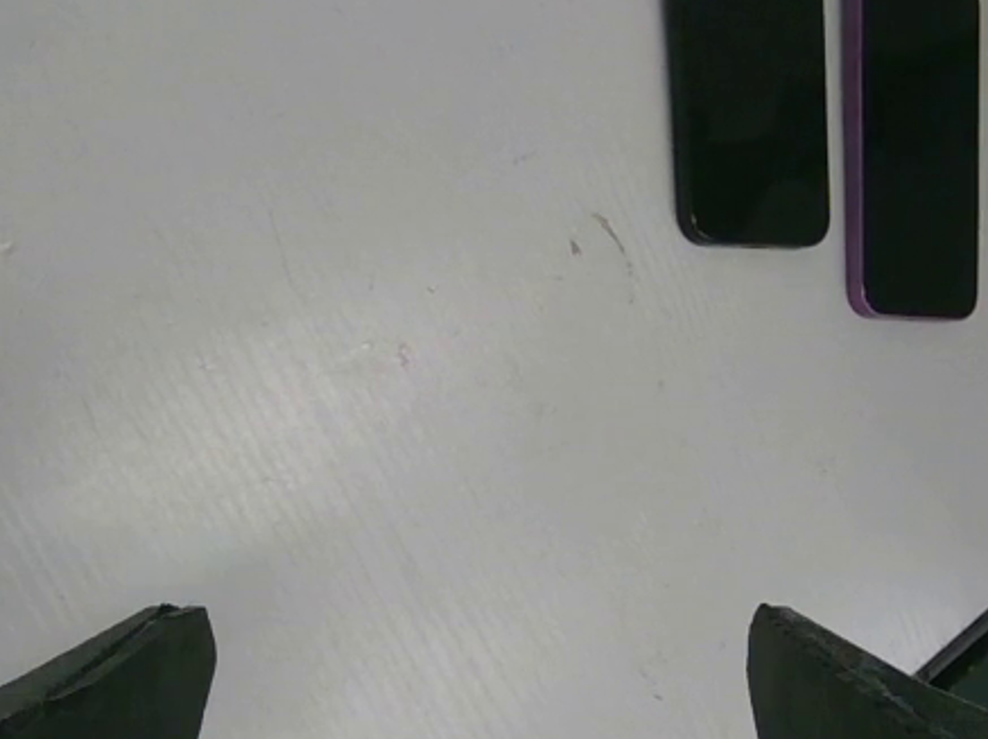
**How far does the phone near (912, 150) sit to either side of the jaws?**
right by 182 mm

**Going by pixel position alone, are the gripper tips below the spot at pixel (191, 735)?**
no

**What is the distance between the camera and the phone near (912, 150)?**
about 413 mm

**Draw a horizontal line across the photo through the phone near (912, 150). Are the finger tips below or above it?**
below

